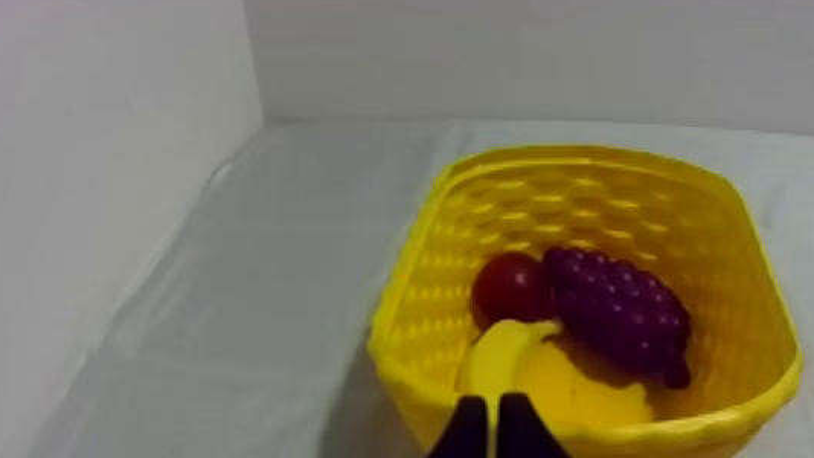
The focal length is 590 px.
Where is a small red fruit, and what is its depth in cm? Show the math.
Position in the image: (508, 284)
Endpoints: (471, 292), (547, 283)
Size in the image = √((547 - 471)² + (292 - 283)²) = 77 px
Real size ≈ 5.0 cm
Distance = focal length × real size / size in the image = 590 × 5.0 / 77 = 38.3 cm
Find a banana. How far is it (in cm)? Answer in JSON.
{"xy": [497, 358], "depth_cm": 33.9}
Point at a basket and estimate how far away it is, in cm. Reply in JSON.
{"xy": [727, 426], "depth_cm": 20.2}
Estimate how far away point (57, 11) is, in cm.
33.6
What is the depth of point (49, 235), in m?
0.360
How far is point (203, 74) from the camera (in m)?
0.570
